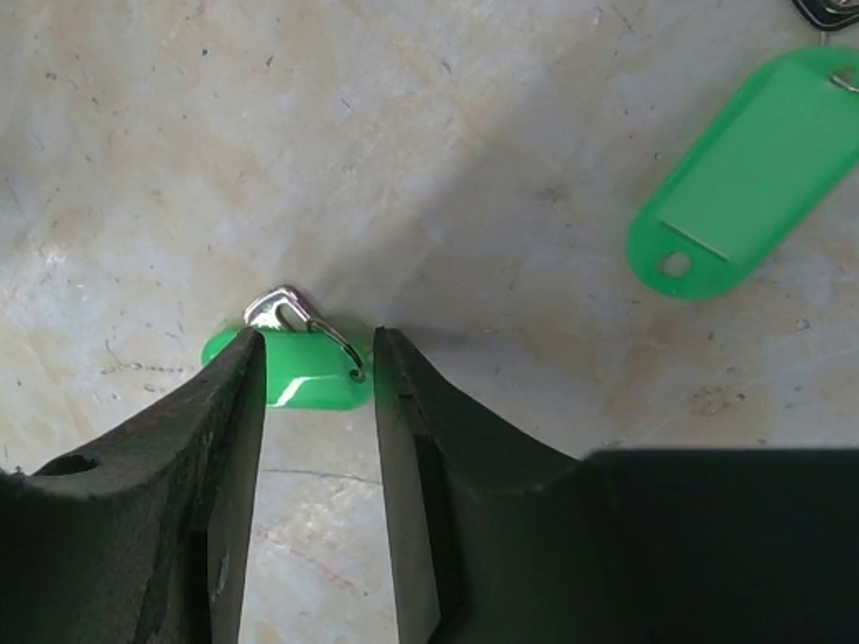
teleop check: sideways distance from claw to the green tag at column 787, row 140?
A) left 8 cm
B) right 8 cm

B)

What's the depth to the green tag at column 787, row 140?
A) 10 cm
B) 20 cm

A)

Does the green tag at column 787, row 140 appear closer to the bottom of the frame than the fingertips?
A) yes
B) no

B)

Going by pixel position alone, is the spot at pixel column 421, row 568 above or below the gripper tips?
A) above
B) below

B)

